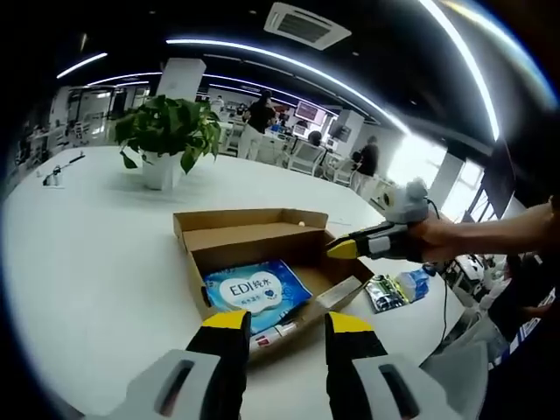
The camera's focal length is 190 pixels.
> is the soft blue-and-white tissue pack at x=255, y=293 further away than 600 millimetres from cam
(yes/no)
no
> What is the depth value of point x=306, y=347?
250 millimetres
> For point x=304, y=143 and the potted green plant at x=166, y=131, how much farther from the camera is the first?
2170 millimetres
> In this photo, does the white tube at x=276, y=332 lie less than 100 millimetres from the point the shot was taken from? (yes/no)
no
> How far does the camera sit from point x=316, y=209?
737 millimetres
> Which of these two is further from the camera: point x=356, y=157, point x=179, y=201?
point x=356, y=157
